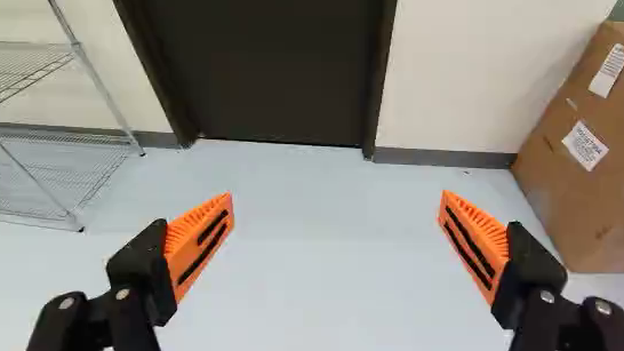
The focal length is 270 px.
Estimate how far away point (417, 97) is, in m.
1.114
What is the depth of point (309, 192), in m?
1.160
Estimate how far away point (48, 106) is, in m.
1.284
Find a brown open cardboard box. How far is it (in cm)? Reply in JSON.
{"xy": [600, 149], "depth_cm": 81.9}
